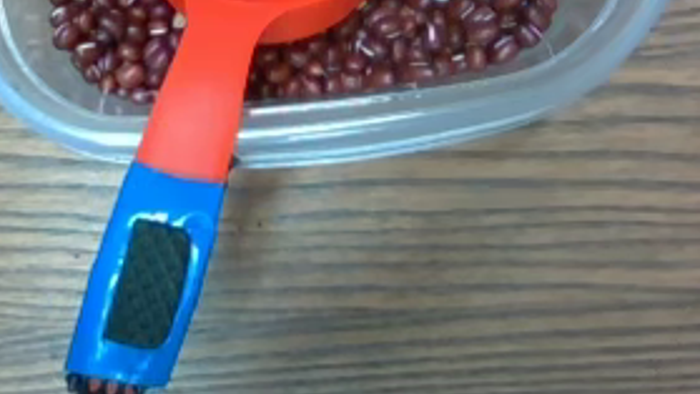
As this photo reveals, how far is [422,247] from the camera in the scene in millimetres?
256

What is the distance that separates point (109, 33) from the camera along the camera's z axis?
0.210m

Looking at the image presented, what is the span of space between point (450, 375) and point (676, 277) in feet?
0.234

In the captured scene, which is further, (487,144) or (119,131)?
(487,144)

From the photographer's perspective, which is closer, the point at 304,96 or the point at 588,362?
the point at 304,96

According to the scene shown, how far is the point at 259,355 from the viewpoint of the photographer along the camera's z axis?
256mm

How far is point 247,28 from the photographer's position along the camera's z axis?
0.590 feet

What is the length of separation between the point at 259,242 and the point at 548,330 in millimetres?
91

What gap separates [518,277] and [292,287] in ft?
0.222

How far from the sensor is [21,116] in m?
0.174

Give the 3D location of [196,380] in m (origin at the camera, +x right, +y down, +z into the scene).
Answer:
(-0.049, 0.059, 0.256)

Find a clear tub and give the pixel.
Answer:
[620,6]

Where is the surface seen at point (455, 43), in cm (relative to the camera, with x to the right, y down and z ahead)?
(2.6, -3.9, 21.7)

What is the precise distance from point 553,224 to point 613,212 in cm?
1.7

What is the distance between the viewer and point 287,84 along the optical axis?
22.0cm

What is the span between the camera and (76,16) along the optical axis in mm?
208

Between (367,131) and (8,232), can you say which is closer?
(367,131)

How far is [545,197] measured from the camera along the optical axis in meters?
0.256
